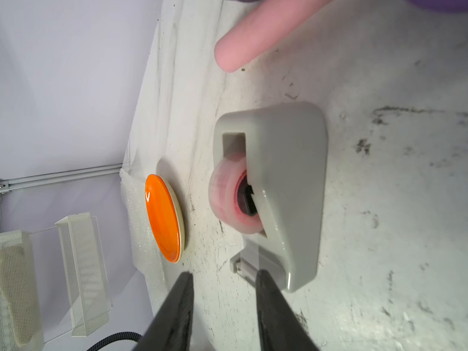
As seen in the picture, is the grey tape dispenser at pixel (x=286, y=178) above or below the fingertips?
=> above
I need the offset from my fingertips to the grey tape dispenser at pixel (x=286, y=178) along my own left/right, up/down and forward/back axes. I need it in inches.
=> right 1.4, then up 1.3, then forward 1.5
